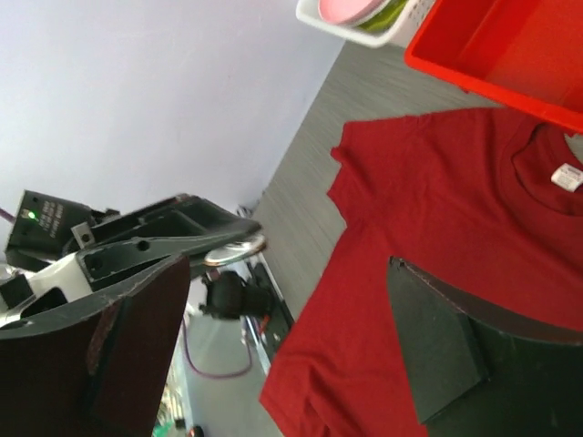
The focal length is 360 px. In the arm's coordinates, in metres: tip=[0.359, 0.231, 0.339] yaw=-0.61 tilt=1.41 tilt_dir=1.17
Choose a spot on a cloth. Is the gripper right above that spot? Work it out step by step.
Cloth: pixel (450, 191)
Spot straight below the gripper: (557, 328)
Offset right in the picture ≈ -0.072 m
Offset up in the picture ≈ 0.174 m
Picture right, in the arm's axes = (cos(yaw), sin(yaw)) = (cos(-0.61), sin(-0.61)) = (0.820, -0.573)
Picture up, in the arm's axes = (-sin(yaw), cos(yaw)) = (0.573, 0.820)
Move = offset right · picture right + offset up · picture up = -0.072 · (0.820, -0.573) + 0.174 · (0.573, 0.820) = (0.041, 0.184) m
Goal = tip + move = (0.359, 0.231) + (0.041, 0.184) = (0.400, 0.415) m
Distance to move = √(0.041² + 0.184²) = 0.189 m
Lined up (within 0.02 m)? 0.189 ≥ 0.02, so no
